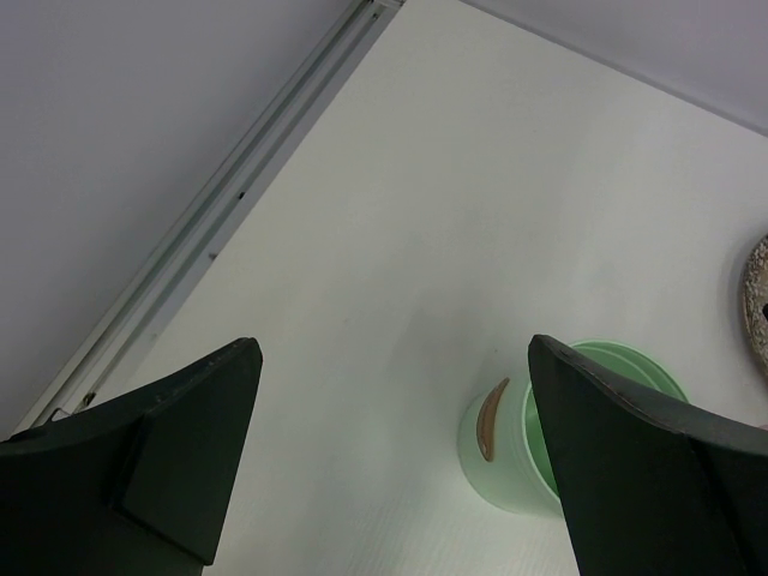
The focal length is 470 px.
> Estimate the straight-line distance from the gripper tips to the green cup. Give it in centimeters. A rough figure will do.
17 cm.
